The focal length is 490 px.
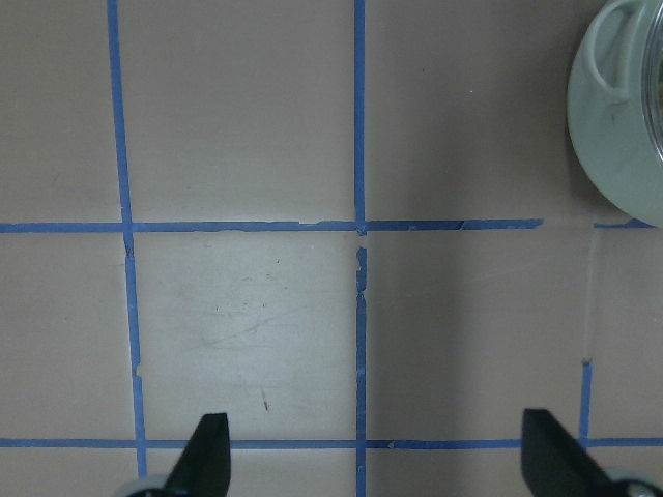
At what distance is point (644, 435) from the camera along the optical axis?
0.516m

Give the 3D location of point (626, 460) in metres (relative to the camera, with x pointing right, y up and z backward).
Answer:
(0.309, -0.231, -0.522)

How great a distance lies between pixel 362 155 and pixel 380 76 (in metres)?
0.076

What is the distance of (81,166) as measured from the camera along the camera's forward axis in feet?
1.562

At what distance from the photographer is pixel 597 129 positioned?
413mm

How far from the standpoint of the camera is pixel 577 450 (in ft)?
0.381

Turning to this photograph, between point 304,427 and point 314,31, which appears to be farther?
point 304,427

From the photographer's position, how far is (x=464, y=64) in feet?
1.503

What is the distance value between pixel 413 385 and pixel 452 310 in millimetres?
90

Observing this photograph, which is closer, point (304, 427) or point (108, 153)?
point (108, 153)

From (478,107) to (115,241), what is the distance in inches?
15.02

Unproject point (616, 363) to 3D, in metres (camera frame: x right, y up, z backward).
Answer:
(0.289, -0.122, -0.505)

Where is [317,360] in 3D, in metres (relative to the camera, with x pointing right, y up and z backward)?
(-0.023, -0.119, -0.506)

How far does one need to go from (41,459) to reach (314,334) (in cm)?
33.1

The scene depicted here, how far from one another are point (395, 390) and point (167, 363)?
241 millimetres

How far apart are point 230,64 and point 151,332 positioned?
0.281m

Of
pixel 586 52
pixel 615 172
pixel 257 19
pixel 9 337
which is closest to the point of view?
pixel 586 52

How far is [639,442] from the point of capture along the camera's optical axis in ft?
1.697

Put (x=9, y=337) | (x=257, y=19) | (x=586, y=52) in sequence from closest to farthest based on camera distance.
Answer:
(x=586, y=52) → (x=257, y=19) → (x=9, y=337)

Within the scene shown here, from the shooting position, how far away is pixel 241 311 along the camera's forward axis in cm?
49.8

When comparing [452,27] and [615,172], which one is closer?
[615,172]

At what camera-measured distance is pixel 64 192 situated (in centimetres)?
48.0

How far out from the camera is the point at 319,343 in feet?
1.651
